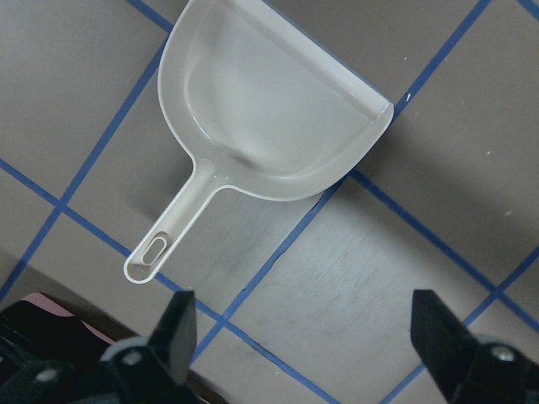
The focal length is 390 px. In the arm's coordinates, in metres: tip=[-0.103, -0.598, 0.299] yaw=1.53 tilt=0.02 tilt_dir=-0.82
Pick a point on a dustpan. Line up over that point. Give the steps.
Dustpan: at (269, 110)
Going straight down, the gripper lands at: (296, 180)
Error right in the image ~ -0.028 m
Error up in the image ~ 0.076 m
Image right, in the arm's axes = (cos(yaw), sin(yaw)) = (cos(1.53), sin(1.53)) = (0.041, 0.999)
Image up, in the arm's axes = (-sin(yaw), cos(yaw)) = (-0.999, 0.041)
Move = error right * image right + error up * image up = -0.028 * (0.041, 0.999) + 0.076 * (-0.999, 0.041) = (-0.077, -0.025) m
Goal = tip + move = (-0.103, -0.598) + (-0.077, -0.025) = (-0.180, -0.623) m
Length of the move = sqrt((-0.077)**2 + (-0.025)**2) = 0.081 m
Lined up to begin with (within 0.02 m)? 0.081 >= 0.02, so no
